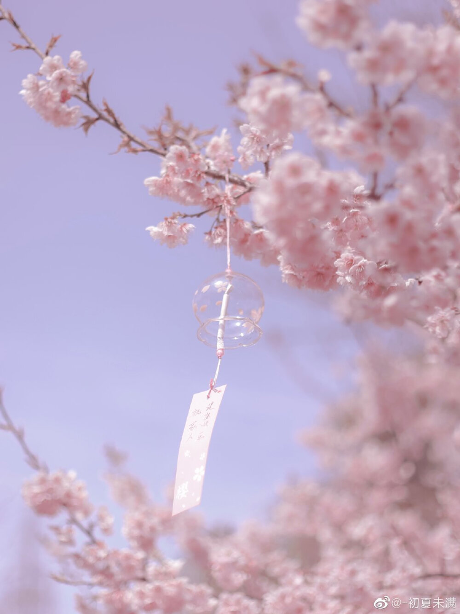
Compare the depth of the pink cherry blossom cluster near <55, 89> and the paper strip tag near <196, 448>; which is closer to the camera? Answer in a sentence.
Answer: Of the pink cherry blossom cluster near <55, 89> and the paper strip tag near <196, 448>, the shallower in depth is the paper strip tag.
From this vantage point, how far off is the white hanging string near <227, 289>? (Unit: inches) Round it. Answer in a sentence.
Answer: The white hanging string near <227, 289> lies at roughly 31 inches from the camera.
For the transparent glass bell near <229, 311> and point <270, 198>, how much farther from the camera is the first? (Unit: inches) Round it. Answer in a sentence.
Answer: The transparent glass bell near <229, 311> sits deeper in the scene than point <270, 198>, by 8 inches.
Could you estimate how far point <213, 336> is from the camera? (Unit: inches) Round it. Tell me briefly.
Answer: Looking through the camera, point <213, 336> is about 32 inches away.
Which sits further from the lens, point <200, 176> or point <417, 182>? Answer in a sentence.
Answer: Of point <417, 182> and point <200, 176>, the one sitting further away is point <200, 176>.
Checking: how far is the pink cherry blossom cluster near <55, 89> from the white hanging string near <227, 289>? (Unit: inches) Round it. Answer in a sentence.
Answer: Measured in 3D, the distance from the pink cherry blossom cluster near <55, 89> to the white hanging string near <227, 289> is 13 inches.
